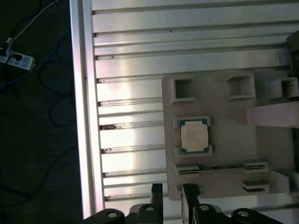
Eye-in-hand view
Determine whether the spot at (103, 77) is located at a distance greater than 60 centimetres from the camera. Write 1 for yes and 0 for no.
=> 0
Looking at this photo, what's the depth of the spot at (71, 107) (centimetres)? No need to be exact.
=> 121 centimetres.
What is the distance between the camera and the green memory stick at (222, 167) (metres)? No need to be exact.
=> 0.36 metres.
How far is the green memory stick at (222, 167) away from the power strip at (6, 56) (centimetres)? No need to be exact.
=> 127 centimetres.
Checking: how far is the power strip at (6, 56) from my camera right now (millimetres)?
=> 1198 millimetres.
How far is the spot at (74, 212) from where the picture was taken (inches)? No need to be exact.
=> 47 inches.
